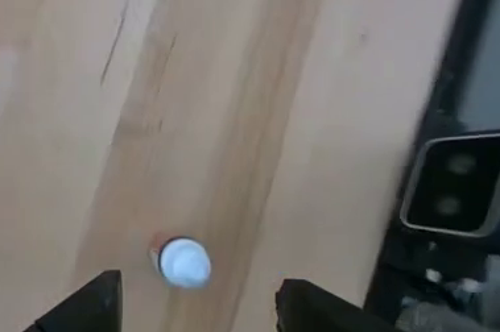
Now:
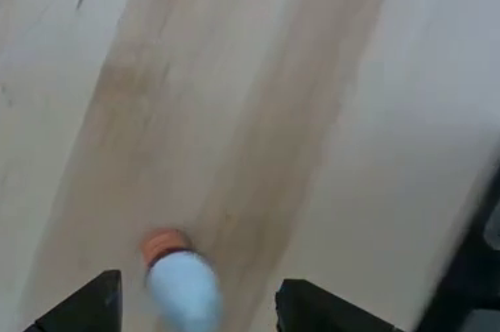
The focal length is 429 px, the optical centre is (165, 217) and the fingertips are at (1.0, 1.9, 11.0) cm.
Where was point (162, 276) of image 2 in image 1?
[170, 257]
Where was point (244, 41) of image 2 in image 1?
[213, 97]
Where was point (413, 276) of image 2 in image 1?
[355, 259]
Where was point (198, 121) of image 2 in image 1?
[186, 153]
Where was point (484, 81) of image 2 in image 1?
[380, 111]
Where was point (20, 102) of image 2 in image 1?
[64, 150]
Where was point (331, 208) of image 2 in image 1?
[288, 209]
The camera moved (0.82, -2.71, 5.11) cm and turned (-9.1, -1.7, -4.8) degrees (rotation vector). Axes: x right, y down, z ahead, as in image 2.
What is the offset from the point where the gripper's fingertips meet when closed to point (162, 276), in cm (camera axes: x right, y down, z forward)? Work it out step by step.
Match in image 1: (170, 257)
Lens distortion: small
With the camera's turn undone = (170, 257) rotated by (9.1, 1.7, 4.8) degrees = (182, 190)
Parallax in y = 190 − 276 = -86 px
Pixels from centre = 190 − 217 = -27 px
Depth = (focal length × move down − pixels from centre × move ahead) ÷ parallax = (429 × (-2.71) − (-27) × 5.11) ÷ (-86) = (-1162.59 − (-137.97)) ÷ (-86) = -1024.62 ÷ (-86) = 11.9 cm
Right of the camera = (x − centre x) × depth ÷ focal length = (162 − 165) × 11.9 ÷ 429 = -0.1 cm
Down from the camera = (y − centre y) × depth ÷ focal length = (276 − 217) × 11.9 ÷ 429 = 1.6 cm
From the fingertips = (right, down, depth) − fingertips = (-0.1, 1.6, 11.9) − (1.0, 1.9, 11.0) = (-1.1, -0.3, 0.9) cm
Between the fingers? maybe
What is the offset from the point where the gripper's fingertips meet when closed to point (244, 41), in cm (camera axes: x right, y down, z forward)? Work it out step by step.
Match in image 1: (213, 97)
Lens distortion: small, but there's too little parallax to triangulate reliably
Depth by eye ≈ 12.7 cm
Right of the camera = (x − centre x) × depth ÷ focal length = (244 − 165) × 12.7 ÷ 429 = 2.3 cm
Down from the camera = (y − centre y) × depth ÷ focal length = (41 − 217) × 12.7 ÷ 429 = -5.2 cm
From the fingertips = (right, down, depth) − fingertips = (2.3, -5.2, 12.7) − (1.0, 1.9, 11.0) = (1.3, -7.1, 1.7) cm
Between the fingers? no
